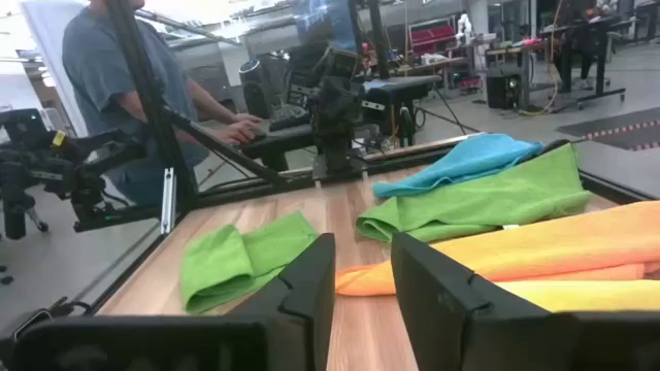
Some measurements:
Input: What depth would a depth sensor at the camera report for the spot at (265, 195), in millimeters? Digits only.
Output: 773
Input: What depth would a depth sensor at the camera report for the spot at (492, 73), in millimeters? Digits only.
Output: 4139
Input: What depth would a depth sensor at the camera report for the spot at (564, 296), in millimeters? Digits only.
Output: 292
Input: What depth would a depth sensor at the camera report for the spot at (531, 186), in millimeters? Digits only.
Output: 521
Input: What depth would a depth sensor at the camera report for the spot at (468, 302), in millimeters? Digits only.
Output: 62
